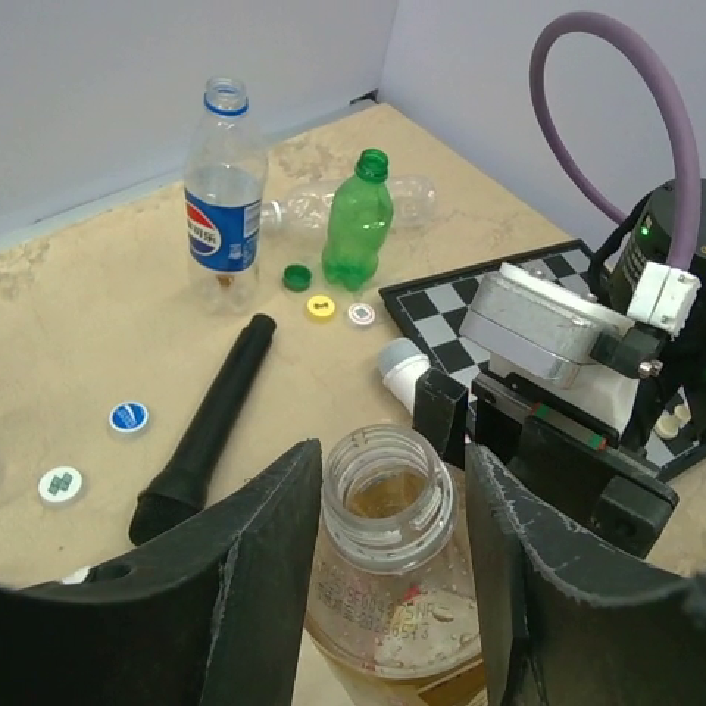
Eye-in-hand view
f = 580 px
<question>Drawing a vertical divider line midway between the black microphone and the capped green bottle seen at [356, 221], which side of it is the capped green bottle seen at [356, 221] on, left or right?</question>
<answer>right</answer>
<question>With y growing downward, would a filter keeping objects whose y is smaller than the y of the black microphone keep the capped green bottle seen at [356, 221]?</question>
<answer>yes</answer>
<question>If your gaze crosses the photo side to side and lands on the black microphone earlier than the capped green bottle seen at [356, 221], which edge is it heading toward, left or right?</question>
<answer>right</answer>
